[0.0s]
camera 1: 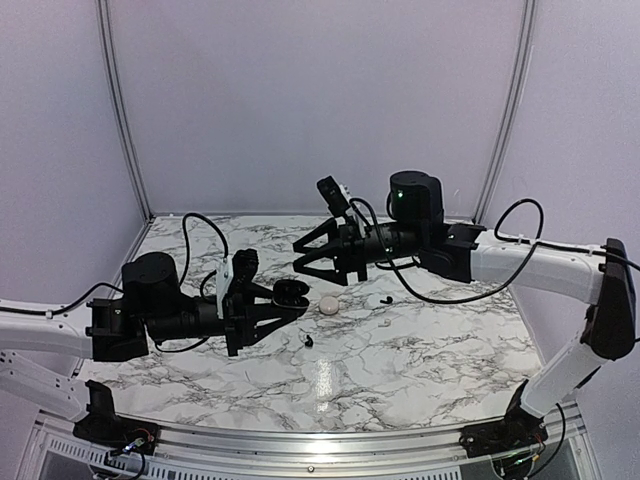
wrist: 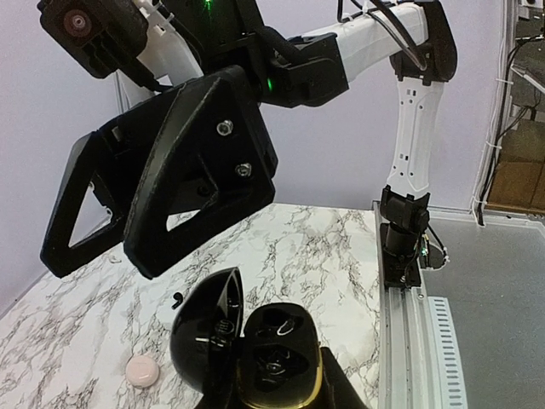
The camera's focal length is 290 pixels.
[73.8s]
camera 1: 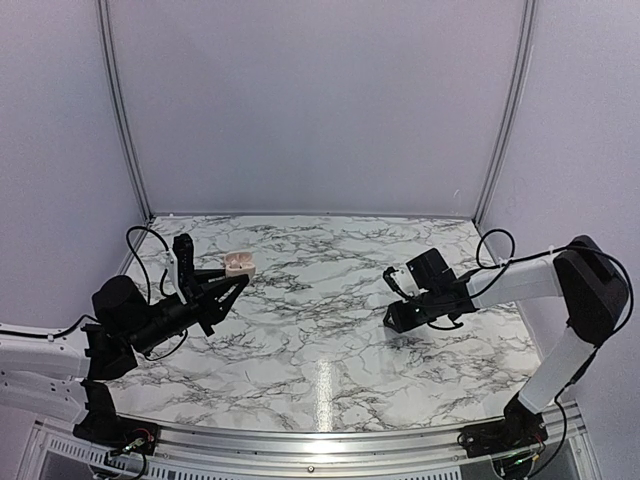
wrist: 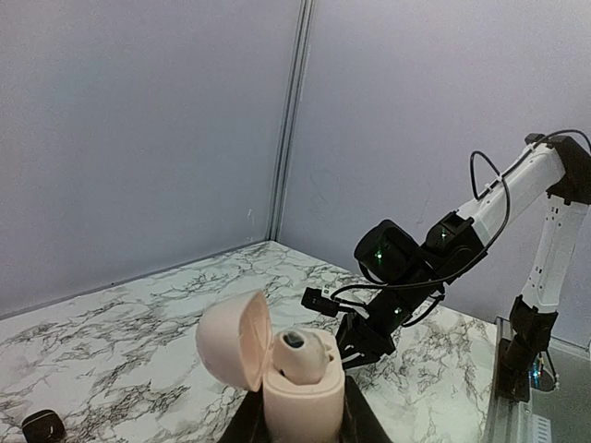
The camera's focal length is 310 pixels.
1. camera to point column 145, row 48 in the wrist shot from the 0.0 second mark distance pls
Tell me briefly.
Approximately 12.4 cm.
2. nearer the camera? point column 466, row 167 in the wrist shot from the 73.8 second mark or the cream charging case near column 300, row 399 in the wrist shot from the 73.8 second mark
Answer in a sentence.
The cream charging case near column 300, row 399 in the wrist shot from the 73.8 second mark sits closer.
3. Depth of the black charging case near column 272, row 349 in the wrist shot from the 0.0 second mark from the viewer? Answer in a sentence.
That's 7.8 cm.
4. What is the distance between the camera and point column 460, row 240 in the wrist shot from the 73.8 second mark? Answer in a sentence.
I'd estimate 36.3 cm.
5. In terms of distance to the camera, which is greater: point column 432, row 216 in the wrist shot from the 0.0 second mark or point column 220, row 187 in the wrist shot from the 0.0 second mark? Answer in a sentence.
It would be point column 432, row 216 in the wrist shot from the 0.0 second mark.
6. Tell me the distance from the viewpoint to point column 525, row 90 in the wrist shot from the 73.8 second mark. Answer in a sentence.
It's 54.8 cm away.
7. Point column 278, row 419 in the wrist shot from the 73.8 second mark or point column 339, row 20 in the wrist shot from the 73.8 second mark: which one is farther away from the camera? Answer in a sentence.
That would be point column 339, row 20 in the wrist shot from the 73.8 second mark.
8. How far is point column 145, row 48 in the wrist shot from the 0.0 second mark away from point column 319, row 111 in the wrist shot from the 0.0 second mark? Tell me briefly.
Best guess: 58.2 cm.
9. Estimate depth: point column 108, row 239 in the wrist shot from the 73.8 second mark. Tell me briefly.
Maybe 56.8 cm.
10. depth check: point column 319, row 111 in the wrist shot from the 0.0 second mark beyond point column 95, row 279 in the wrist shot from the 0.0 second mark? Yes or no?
yes
